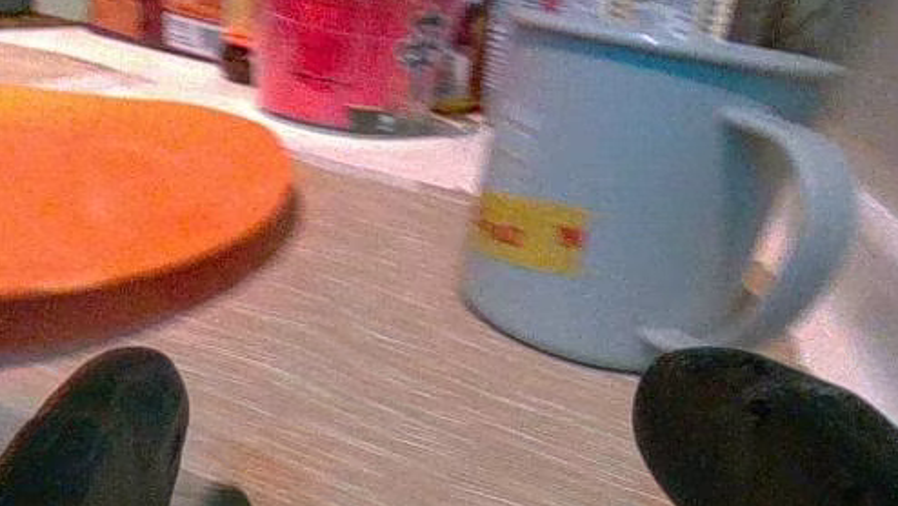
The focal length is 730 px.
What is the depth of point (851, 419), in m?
0.073
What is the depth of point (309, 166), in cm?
33.0
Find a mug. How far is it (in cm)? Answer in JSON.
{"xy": [637, 195], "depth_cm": 17.1}
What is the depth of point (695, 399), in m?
0.090
